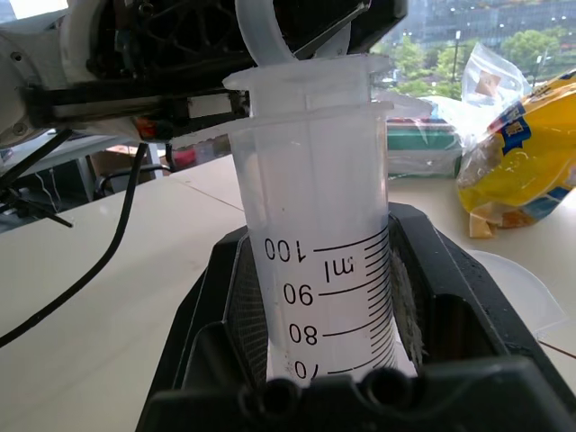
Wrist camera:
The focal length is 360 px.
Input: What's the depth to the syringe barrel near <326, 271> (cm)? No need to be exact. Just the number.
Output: 7
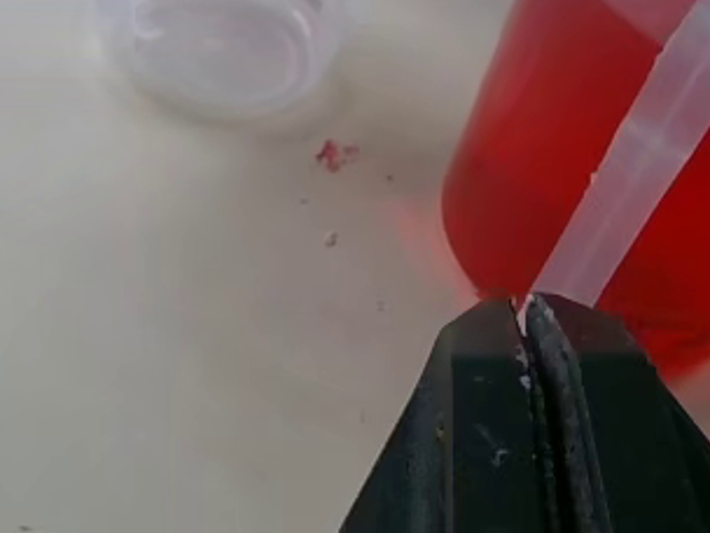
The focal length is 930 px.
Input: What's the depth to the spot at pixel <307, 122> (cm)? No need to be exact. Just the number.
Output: 24
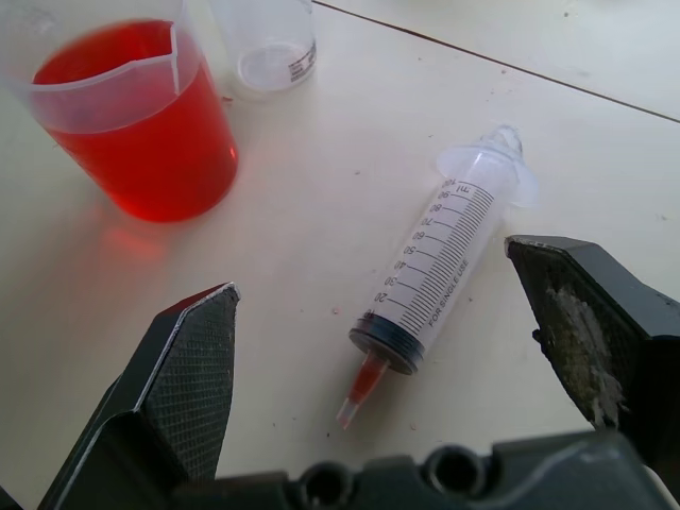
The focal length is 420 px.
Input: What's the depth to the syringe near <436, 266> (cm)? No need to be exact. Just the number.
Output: 18
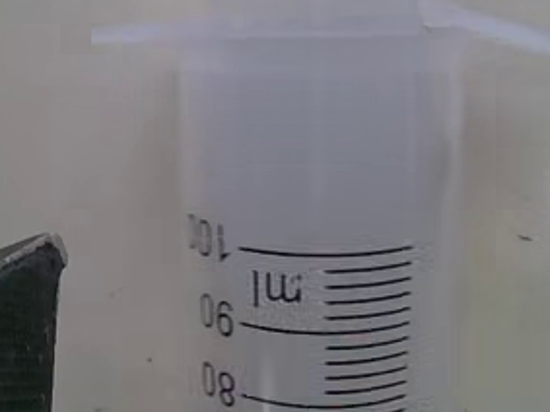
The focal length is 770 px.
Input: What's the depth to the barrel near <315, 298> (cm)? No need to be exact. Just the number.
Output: 10
